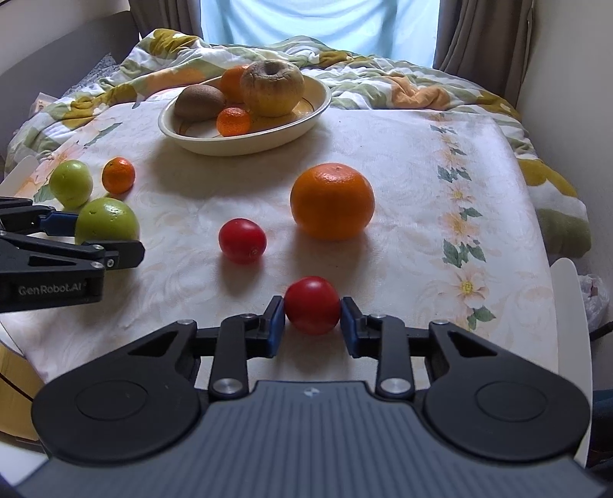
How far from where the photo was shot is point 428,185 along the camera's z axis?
9.43 inches

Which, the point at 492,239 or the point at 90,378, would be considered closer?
the point at 90,378

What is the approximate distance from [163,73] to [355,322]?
1062 mm

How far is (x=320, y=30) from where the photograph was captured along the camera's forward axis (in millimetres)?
1212

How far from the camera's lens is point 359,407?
0.050m

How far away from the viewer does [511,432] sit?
0.111 ft

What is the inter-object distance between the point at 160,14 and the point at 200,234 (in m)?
1.653

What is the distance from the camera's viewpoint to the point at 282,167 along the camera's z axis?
252mm

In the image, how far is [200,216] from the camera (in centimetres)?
21.6

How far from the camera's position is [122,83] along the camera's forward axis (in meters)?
0.804

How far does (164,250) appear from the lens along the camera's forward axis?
0.637ft

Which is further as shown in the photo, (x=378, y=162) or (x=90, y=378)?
(x=378, y=162)

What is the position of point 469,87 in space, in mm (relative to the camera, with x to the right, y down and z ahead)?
(622, -577, 877)

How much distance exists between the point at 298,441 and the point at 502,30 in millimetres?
1489

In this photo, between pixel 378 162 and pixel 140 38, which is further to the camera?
pixel 140 38

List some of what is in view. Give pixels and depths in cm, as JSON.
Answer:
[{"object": "small red tomato", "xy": [312, 305], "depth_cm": 12.9}]

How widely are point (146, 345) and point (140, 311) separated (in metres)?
0.108

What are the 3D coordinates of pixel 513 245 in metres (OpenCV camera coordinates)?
(0.164, 0.008, 0.188)
